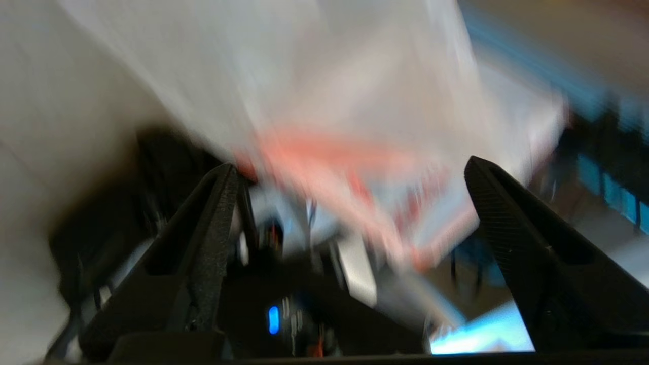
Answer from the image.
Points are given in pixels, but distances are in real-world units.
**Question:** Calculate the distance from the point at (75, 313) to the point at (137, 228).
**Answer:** Straight line: 162 mm.

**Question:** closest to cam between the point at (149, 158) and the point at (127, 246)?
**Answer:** It looks like the point at (127, 246) is nearer.

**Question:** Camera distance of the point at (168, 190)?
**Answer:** 520 mm or so.

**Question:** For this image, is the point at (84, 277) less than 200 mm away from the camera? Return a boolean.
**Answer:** false

